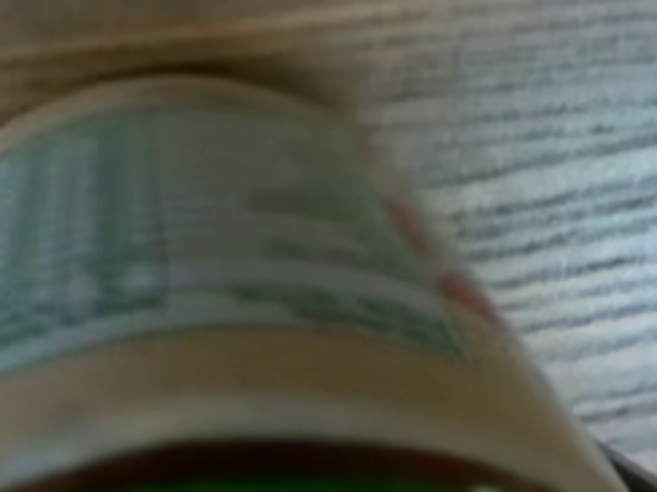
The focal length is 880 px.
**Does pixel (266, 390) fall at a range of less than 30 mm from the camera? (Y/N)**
N

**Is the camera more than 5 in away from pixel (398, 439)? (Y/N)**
N

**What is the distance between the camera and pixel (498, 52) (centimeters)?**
Around 10.6 cm.

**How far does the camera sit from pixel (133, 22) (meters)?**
That's 0.095 m.

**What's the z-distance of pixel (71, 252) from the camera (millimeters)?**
It's about 75 mm away.

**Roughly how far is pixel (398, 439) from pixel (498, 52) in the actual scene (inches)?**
About 2.3 in, straight-line.

